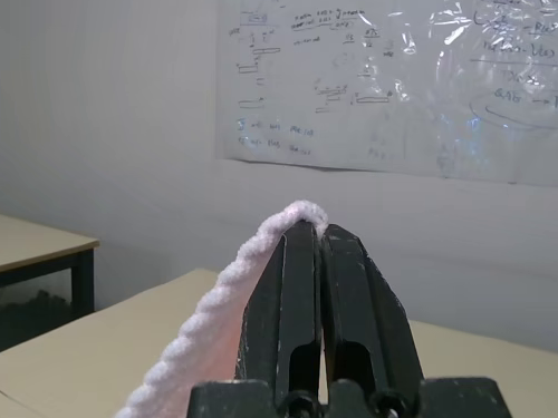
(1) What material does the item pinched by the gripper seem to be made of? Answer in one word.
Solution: Fabric
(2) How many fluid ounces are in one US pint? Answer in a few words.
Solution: 16 fluid ounces
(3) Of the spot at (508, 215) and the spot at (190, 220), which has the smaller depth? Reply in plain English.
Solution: Of the spot at (508, 215) and the spot at (190, 220), the lower depth value goes to the spot at (508, 215).
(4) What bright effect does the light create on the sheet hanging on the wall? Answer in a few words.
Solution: Shiny white glare spots
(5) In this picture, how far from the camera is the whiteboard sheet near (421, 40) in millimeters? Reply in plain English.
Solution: The range from the camera to the whiteboard sheet near (421, 40) is 1148 mm.
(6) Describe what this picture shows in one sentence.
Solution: A black robotic gripper holds up a pale pink and white cloth by its edge in front of light wooden tables and a wall with a handwritten-on plastic sheet.
